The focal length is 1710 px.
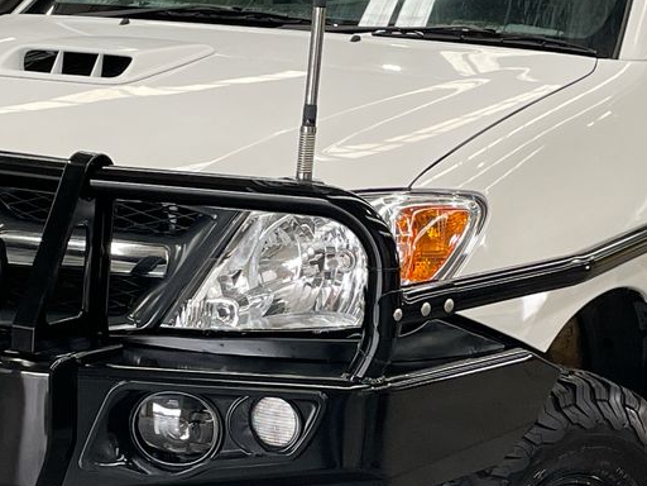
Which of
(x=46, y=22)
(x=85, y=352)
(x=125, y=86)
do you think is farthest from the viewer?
(x=46, y=22)

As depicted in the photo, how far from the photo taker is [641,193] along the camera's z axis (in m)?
3.19

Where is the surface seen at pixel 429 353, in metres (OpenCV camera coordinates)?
(0.16, 0.17, 2.63)

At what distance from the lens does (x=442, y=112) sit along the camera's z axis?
295 cm

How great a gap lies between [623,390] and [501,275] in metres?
0.49

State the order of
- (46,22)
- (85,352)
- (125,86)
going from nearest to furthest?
(85,352)
(125,86)
(46,22)

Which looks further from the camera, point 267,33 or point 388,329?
point 267,33

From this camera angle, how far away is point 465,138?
284 cm

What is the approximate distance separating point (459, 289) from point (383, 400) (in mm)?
269

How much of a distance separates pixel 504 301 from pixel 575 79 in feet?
1.91

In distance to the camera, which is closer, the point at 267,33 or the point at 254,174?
the point at 254,174

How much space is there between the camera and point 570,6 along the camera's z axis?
136 inches

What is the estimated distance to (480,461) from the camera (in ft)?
8.85

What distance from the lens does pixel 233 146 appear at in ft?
9.12

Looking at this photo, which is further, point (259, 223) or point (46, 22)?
point (46, 22)

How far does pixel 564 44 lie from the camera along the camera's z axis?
3.37 metres

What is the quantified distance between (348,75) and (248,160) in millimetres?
485

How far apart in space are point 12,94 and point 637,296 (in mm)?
1228

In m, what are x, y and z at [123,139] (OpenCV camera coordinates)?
(-0.33, -0.17, 2.81)

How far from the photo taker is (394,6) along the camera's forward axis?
355 cm

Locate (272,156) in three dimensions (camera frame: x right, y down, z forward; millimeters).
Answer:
(-82, -139, 2751)

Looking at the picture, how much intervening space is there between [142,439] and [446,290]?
1.70 ft

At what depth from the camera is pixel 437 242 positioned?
8.90 ft
